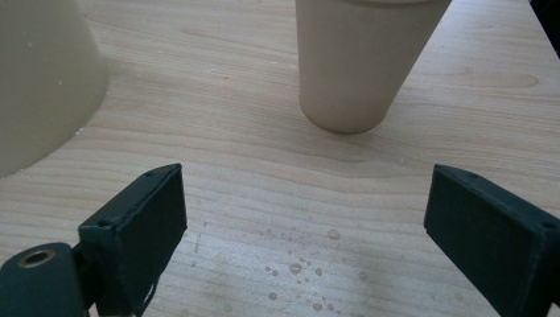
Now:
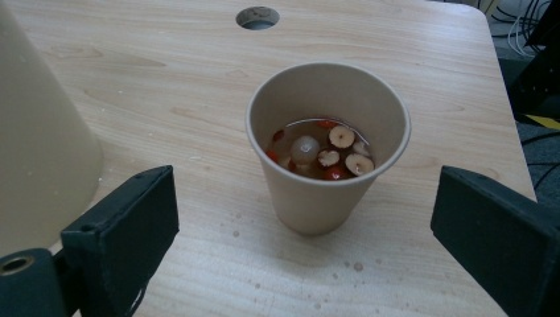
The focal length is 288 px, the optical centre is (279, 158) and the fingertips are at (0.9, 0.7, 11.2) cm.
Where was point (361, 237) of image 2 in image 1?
[401, 135]
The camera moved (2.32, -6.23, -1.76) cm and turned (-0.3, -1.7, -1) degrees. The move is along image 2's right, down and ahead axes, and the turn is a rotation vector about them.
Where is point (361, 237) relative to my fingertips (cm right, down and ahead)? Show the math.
Match in image 1: (401, 135)
Lens distortion: small
Without the rotation = (401, 135) rotated by (0.3, 1.7, 1) degrees = (412, 135)
Disparity in y = 135 - 237 = -102 px
Pixels from centre = 135 - 158 = -23 px
Depth = (focal length * move down - pixels from centre * move ahead) / disparity = (288 * (-6.23) - (-23) * (-1.76)) / (-102) = (-1794.24 - 40.48) / (-102) = -1834.72 / (-102) = 18.0 cm
Right of the camera = (x - centre x) * depth / focal length = (361 - 279) * 18.0 / 288 = 5.1 cm
Down from the camera = (y - centre y) * depth / focal length = (237 - 158) * 18.0 / 288 = 4.9 cm
From the fingertips = (right, down, depth) - fingertips = (5.1, 4.9, 18.0) - (0.9, 0.7, 11.2) = (4.2, 4.2, 6.8) cm
Would the fingertips close on that exact spot? no
